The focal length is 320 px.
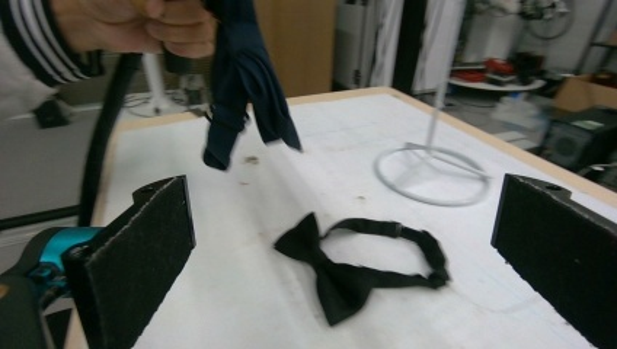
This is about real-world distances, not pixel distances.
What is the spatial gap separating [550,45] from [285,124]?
3.473 metres

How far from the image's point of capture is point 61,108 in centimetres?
196.5

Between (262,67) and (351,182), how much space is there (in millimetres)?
234

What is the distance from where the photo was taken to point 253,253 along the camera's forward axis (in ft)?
0.916

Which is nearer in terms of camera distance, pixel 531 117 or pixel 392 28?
pixel 392 28

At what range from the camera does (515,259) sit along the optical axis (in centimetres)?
7.9

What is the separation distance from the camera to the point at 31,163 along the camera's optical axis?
158.2 cm

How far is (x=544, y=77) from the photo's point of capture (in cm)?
261.8

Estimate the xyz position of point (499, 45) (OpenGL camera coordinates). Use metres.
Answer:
(1.667, 1.117, -2.737)

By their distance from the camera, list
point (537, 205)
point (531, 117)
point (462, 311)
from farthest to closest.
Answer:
point (531, 117), point (462, 311), point (537, 205)

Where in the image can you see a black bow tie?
[342, 279]

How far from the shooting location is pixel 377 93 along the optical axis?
0.702 meters

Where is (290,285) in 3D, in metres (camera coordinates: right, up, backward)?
(-0.015, -0.089, -0.251)

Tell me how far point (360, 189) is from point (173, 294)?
217 millimetres

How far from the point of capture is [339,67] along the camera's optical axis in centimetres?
241.3

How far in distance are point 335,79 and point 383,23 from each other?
1.265 metres

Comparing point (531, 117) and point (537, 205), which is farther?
point (531, 117)

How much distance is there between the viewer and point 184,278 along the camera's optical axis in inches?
10.04
